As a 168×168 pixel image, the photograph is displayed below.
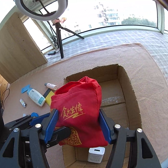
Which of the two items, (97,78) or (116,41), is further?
(116,41)

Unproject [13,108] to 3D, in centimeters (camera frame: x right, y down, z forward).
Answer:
(-46.6, 15.3, 35.3)

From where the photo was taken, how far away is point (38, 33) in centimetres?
39.4

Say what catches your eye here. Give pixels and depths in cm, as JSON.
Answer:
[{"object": "lotion bottle", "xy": [36, 96], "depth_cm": 28.9}, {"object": "tripod", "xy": [59, 38], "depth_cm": 34.6}, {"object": "red cloth bag", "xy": [78, 103], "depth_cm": 10.5}, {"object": "open cardboard box", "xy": [131, 98], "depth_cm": 16.1}, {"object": "lighter", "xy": [23, 102], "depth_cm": 32.2}, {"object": "white charger", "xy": [96, 154], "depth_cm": 11.8}]

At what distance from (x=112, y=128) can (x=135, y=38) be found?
490 millimetres

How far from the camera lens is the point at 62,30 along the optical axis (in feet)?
1.341

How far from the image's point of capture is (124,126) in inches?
6.66

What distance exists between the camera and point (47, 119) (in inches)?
3.28

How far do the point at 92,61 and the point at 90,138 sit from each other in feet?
0.915

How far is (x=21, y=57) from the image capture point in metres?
0.377

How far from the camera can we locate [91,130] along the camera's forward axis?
0.098m

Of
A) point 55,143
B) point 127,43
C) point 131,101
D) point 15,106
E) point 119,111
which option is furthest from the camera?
point 15,106

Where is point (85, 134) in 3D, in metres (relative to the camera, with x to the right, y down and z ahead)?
(0.003, 0.071, 0.097)

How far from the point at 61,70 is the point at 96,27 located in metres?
0.377

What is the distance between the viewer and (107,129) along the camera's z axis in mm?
72

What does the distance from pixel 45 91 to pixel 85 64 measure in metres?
0.210

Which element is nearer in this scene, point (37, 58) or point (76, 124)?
point (76, 124)

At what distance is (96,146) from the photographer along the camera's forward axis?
9.3 cm
